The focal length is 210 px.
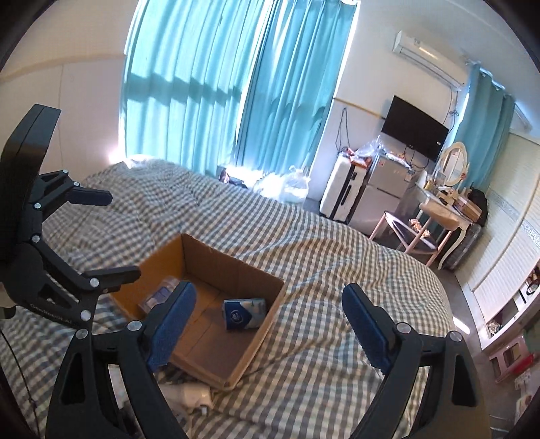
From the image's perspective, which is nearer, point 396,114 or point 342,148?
point 396,114

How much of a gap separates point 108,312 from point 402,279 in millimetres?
739

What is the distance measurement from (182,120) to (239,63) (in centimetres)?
92.7

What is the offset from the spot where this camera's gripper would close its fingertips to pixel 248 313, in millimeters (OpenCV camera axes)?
(-38, 113, 209)

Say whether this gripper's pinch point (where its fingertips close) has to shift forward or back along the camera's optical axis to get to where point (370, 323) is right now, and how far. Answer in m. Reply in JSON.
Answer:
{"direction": "back", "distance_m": 0.050}

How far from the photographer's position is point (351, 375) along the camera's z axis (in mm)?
264

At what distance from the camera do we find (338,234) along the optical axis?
599 millimetres

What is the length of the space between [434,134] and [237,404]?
2519 mm

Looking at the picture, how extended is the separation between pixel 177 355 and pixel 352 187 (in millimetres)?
1872

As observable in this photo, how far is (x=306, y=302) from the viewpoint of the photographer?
1.365ft

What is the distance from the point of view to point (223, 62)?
4.252 ft

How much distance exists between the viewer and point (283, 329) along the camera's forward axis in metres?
0.35

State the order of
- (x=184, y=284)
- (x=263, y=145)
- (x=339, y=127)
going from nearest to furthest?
(x=184, y=284)
(x=339, y=127)
(x=263, y=145)

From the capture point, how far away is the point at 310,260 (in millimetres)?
518

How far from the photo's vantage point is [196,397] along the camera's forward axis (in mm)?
208

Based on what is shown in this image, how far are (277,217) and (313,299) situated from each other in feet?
0.94

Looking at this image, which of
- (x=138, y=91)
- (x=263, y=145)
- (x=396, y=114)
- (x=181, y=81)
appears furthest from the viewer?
(x=263, y=145)

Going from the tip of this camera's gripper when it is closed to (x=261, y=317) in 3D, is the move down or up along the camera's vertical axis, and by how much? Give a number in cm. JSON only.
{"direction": "down", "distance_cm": 12.4}

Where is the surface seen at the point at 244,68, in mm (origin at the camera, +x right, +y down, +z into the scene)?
(-262, -1632, 1678)

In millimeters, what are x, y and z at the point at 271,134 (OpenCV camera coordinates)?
(17, -1041, 2201)

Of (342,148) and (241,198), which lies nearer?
(241,198)

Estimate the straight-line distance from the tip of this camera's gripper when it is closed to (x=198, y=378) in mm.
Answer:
235

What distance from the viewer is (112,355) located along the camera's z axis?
0.178 feet

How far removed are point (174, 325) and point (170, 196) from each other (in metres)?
0.60

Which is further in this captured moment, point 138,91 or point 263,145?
point 263,145

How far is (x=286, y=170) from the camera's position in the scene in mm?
2405

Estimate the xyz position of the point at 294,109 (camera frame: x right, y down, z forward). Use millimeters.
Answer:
(265, -1268, 1996)
